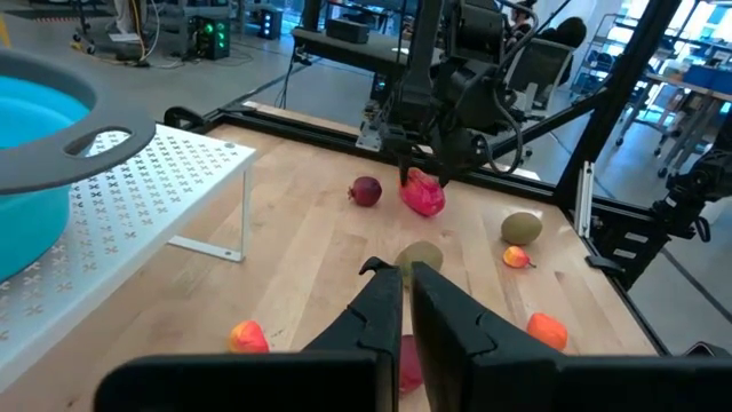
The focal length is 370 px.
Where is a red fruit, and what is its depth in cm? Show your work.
Pixel: (364, 192)
Edge pixels: (356, 203), (374, 178)
Apparent span = sqrt((374 - 356)^2 + (203 - 178)^2) = 31 px
Physical span: about 4.9 cm
Distance from the camera = focal length * physical span / apparent span = 370 * 4.9 / 31 = 58.5 cm
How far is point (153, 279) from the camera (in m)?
0.376
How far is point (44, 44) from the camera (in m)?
3.661
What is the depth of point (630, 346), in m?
0.442
